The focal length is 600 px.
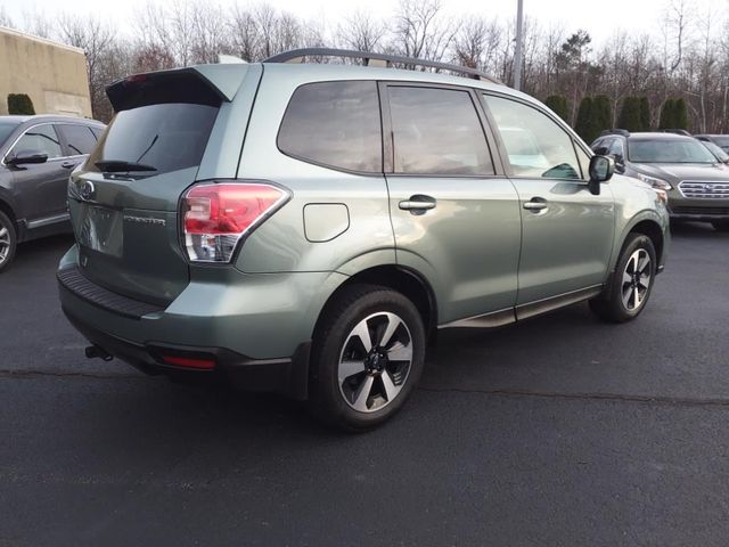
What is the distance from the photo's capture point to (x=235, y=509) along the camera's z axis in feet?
8.25

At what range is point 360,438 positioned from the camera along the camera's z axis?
10.2ft

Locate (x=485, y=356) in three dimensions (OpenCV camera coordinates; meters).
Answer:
(0.87, 0.59, 4.29)

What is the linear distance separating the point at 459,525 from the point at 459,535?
57mm

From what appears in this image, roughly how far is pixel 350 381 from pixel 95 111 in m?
42.6

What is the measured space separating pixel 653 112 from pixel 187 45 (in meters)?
32.3

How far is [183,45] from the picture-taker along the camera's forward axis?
138ft

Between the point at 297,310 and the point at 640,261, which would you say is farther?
the point at 640,261

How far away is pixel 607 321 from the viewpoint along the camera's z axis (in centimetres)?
504

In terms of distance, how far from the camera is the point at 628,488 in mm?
2654

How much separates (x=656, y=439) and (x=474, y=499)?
1145 mm

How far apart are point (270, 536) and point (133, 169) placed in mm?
1796

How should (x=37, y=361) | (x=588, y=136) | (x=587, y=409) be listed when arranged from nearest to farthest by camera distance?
(x=587, y=409) → (x=37, y=361) → (x=588, y=136)

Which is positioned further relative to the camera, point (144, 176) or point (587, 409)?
point (587, 409)

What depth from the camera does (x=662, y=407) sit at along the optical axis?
3.46m

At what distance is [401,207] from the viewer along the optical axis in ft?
9.93

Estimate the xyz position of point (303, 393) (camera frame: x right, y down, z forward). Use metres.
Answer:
(-0.29, 0.57, 2.82)

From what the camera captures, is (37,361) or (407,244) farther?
(37,361)

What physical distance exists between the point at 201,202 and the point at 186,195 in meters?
0.08

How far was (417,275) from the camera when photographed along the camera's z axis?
3.17m

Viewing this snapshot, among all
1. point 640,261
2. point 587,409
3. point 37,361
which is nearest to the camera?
point 587,409

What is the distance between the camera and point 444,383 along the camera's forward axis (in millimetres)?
3816

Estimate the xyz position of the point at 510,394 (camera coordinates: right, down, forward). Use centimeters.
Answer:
(89, 74, 364)
